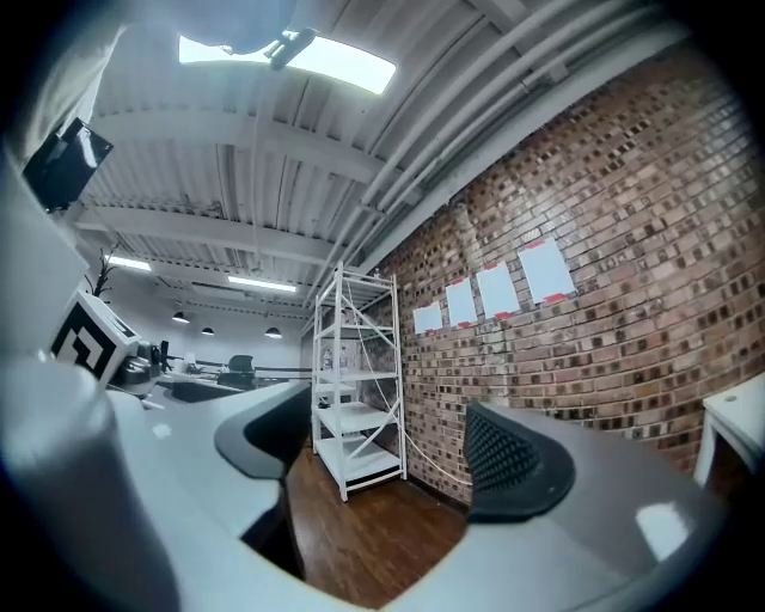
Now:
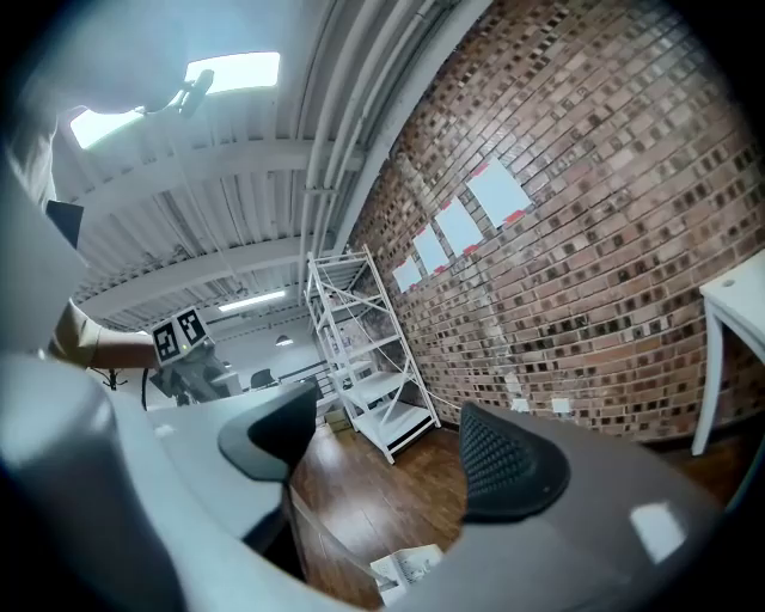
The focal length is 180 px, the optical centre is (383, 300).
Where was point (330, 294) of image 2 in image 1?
[343, 309]
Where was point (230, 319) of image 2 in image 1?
[232, 292]
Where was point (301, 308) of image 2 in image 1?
[303, 310]
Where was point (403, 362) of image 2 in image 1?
[391, 403]
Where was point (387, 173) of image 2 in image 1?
[441, 218]
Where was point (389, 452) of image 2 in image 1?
[345, 488]
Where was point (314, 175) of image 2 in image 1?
[373, 193]
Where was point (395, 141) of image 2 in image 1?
[459, 191]
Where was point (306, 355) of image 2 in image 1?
[289, 356]
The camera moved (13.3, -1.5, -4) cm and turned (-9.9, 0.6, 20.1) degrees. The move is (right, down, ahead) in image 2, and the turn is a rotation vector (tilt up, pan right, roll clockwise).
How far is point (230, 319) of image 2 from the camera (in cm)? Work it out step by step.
Same point in image 1: (232, 292)
Lens distortion: too large to triangulate
Estimated depth ≈ 370.1 cm
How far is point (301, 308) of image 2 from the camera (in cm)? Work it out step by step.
Same point in image 1: (303, 310)
Lens distortion: small
With the camera's turn undone = (303, 310) rotated by (9.9, -0.6, -20.1) degrees = (304, 307)
Shift in x = 304 - 301 = 3 px, too small to triangulate
Estimated depth ≈ 514.7 cm
